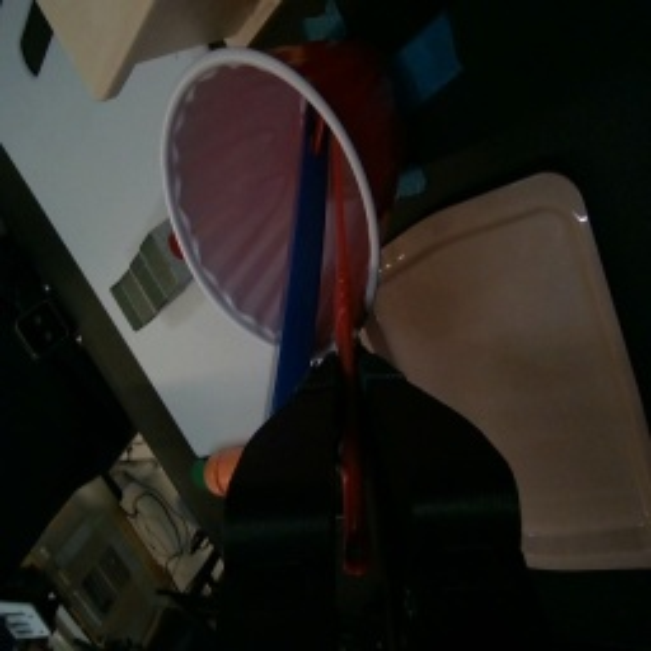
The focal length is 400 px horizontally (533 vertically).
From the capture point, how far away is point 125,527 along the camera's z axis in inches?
90.53

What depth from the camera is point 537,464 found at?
10.91 inches

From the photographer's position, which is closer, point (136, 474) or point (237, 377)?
point (237, 377)

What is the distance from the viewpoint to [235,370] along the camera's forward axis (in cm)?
38.5

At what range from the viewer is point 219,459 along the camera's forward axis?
1.413ft

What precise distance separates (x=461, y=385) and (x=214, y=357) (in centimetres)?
23.4

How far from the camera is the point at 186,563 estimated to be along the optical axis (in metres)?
2.387

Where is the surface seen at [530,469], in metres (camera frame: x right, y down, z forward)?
(0.144, 0.076, 0.282)

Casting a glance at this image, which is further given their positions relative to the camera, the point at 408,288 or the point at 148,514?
the point at 148,514

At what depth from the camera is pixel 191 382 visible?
42.8 centimetres

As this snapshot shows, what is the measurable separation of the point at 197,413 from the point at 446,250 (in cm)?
32.3

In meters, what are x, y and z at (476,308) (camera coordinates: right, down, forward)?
(0.094, -0.008, 0.250)

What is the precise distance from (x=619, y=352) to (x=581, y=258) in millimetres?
49

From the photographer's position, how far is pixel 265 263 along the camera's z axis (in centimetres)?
21.0

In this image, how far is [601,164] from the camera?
191 millimetres

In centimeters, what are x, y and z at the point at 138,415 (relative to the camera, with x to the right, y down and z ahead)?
(-25.1, 8.9, 52.3)

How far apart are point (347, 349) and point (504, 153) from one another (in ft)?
0.462

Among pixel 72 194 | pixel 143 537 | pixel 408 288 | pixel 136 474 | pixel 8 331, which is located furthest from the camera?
pixel 143 537

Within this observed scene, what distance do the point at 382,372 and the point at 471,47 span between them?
0.150m

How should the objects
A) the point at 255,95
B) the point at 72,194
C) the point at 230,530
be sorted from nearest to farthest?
1. the point at 230,530
2. the point at 255,95
3. the point at 72,194

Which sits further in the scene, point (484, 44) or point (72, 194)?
point (72, 194)

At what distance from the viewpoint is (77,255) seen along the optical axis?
42.7 centimetres

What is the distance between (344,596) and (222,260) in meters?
0.373
